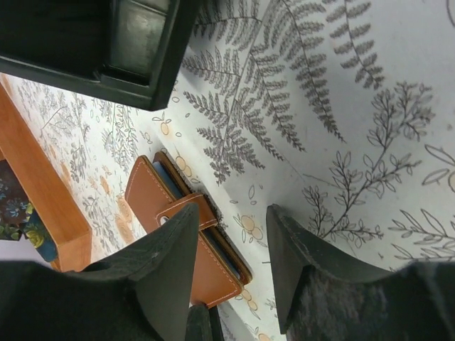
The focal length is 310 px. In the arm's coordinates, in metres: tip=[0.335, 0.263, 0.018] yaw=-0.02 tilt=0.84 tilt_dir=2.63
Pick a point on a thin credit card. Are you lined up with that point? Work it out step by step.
Thin credit card: pixel (159, 168)
Spot straight below the gripper: (253, 198)
Offset right in the picture ≈ -0.080 m
Offset up in the picture ≈ -0.011 m (measured in the arm's xy plane; from this camera angle, the point appears above the landing spot)
Picture right, in the arm's axes = (cos(yaw), sin(yaw)) = (cos(-0.02), sin(-0.02)) = (1.000, -0.020)
Picture up, in the arm's axes = (-sin(yaw), cos(yaw)) = (0.020, 1.000)
Move = offset right × picture right + offset up × picture up = -0.080 × (1.000, -0.020) + (-0.011) × (0.020, 1.000) = (-0.080, -0.009) m
Target = tip + move = (0.335, 0.263) + (-0.080, -0.009) = (0.255, 0.254) m
Distance to move = √((-0.080)² + (-0.009)²) = 0.081 m
Lined up (within 0.02 m)? 0.081 ≥ 0.02, so no
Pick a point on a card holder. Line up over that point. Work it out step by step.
Card holder: pixel (155, 205)
Spot straight below the gripper: (253, 198)
Offset right in the picture ≈ -0.076 m
Offset up in the picture ≈ -0.034 m
Picture right, in the arm's axes = (cos(yaw), sin(yaw)) = (cos(-0.02), sin(-0.02)) = (1.000, -0.020)
Picture up, in the arm's axes = (-sin(yaw), cos(yaw)) = (0.020, 1.000)
Move = offset right × picture right + offset up × picture up = -0.076 × (1.000, -0.020) + (-0.034) × (0.020, 1.000) = (-0.077, -0.032) m
Target = tip + move = (0.335, 0.263) + (-0.077, -0.032) = (0.258, 0.231) m
Distance to move = √((-0.077)² + (-0.032)²) = 0.083 m
Lined up already (within 0.02 m)? 0.083 ≥ 0.02, so no
